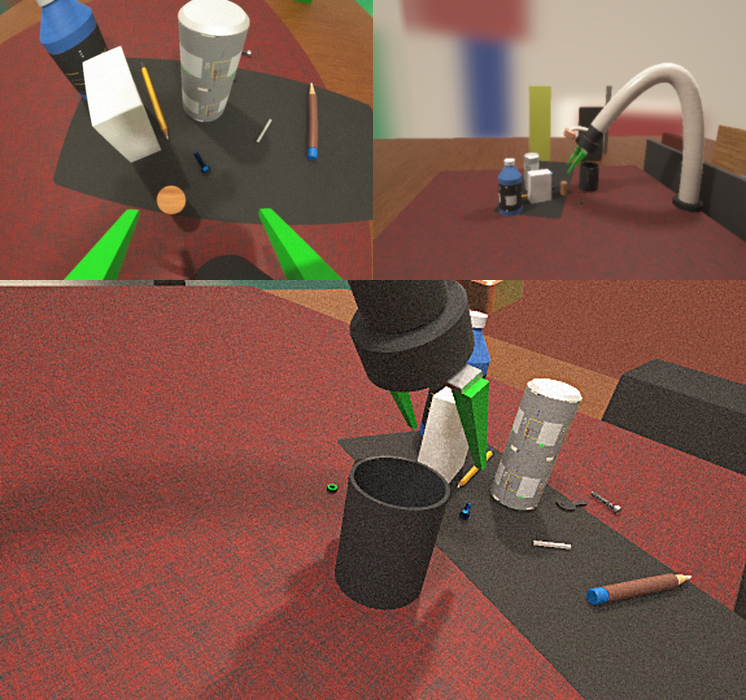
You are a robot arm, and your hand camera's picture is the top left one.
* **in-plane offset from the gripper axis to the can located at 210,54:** right: 1 centimeter, up: 10 centimeters
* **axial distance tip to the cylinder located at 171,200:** 4 centimeters
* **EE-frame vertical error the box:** up: 6 centimeters
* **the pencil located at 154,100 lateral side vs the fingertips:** left
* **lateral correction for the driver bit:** right: 8 centimeters
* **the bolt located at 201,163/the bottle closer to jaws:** the bolt
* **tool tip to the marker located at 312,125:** 20 centimeters
